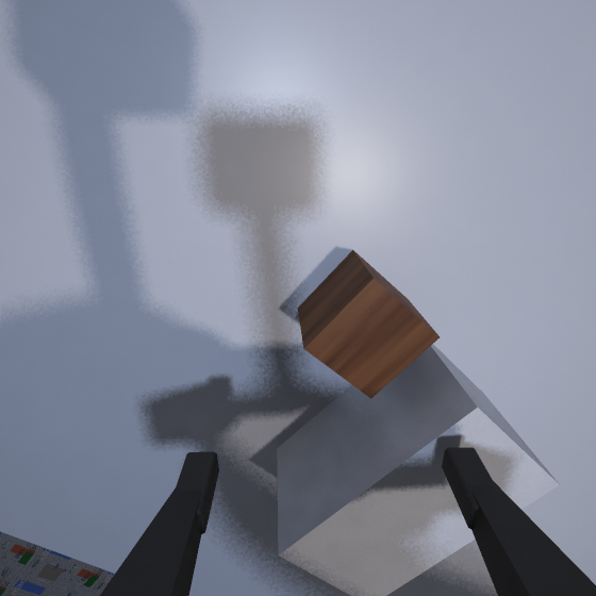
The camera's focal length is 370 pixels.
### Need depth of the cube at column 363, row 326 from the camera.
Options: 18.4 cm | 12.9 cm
12.9 cm

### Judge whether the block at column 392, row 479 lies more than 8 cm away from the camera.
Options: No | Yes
Yes

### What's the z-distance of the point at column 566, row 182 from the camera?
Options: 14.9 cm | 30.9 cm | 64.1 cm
14.9 cm

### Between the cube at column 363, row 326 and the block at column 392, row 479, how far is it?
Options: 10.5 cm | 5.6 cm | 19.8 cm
5.6 cm

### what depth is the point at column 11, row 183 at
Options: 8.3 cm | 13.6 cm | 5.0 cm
13.6 cm

